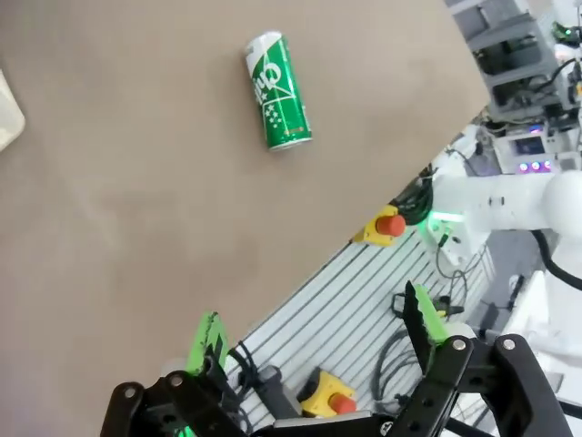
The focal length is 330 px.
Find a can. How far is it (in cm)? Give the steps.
Pixel: (277, 91)
Edges: (254, 95), (297, 84)
Size in the image = √((297 − 254)² + (95 − 84)²) = 44 px
True size ≈ 4.9 cm
Depth = focal length × true size / size in the image = 330 × 4.9 / 44 = 36.8 cm
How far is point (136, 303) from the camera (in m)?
0.322
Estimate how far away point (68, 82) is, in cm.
27.8
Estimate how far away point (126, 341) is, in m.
0.316
